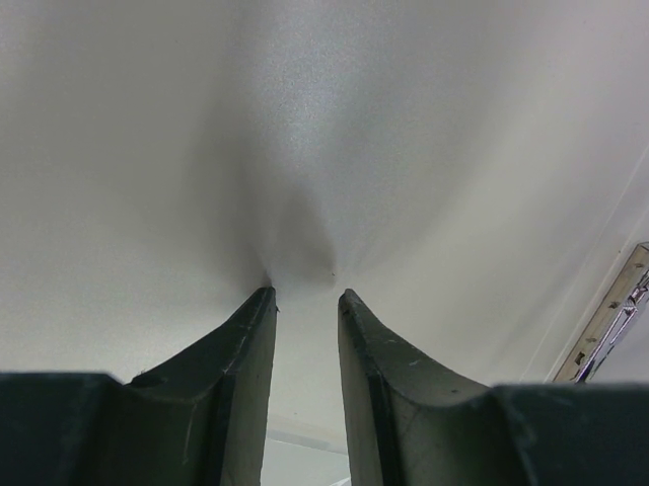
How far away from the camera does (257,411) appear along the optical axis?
0.325 ft

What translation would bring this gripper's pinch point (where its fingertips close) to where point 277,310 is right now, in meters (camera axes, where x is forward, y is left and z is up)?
(0.003, 0.009, -0.004)

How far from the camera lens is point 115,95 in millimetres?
97

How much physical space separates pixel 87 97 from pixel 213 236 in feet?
0.159

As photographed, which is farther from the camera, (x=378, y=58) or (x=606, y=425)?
(x=378, y=58)

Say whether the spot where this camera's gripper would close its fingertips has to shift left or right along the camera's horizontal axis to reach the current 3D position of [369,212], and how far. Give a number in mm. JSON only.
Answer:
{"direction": "right", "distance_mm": 22}

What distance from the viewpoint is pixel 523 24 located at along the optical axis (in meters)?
0.129

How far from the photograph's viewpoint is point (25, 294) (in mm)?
115

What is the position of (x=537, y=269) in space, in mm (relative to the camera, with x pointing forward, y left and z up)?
(198, -94, -12)

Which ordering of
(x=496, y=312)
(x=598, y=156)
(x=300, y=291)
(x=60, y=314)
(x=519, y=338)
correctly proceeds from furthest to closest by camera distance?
(x=519, y=338) > (x=496, y=312) > (x=598, y=156) > (x=300, y=291) > (x=60, y=314)

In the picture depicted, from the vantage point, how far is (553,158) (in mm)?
163

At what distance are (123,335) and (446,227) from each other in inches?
4.59

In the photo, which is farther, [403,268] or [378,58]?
[403,268]

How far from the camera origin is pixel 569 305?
8.79 inches

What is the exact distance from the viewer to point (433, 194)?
0.151m

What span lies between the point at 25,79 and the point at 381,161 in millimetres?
94

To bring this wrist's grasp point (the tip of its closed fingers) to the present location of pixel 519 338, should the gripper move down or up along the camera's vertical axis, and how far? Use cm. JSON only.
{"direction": "down", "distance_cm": 2.9}

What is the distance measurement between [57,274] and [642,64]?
0.198 meters

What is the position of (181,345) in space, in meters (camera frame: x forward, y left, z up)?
(0.145, 0.048, -0.035)

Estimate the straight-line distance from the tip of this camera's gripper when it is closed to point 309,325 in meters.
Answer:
0.018

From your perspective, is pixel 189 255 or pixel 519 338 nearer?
pixel 189 255

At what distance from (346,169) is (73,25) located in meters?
0.077

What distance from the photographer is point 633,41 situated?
0.147m

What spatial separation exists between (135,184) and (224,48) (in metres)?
0.040

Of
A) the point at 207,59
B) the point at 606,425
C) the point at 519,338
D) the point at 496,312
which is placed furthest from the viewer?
the point at 519,338

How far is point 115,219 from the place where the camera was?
0.112 m

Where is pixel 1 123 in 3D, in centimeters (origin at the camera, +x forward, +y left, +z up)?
(9.2, 7.1, 2.6)
